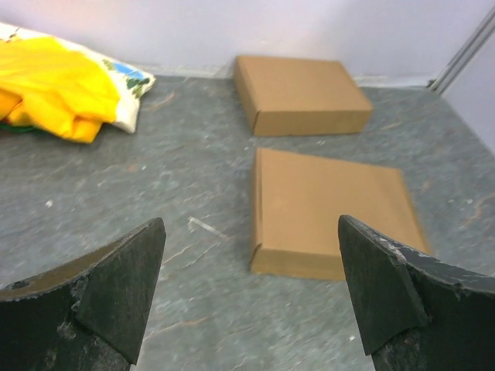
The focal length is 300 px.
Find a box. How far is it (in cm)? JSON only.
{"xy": [303, 192], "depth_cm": 45.6}
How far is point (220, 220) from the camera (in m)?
0.47
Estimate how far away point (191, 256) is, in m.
0.43
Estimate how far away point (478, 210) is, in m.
0.60
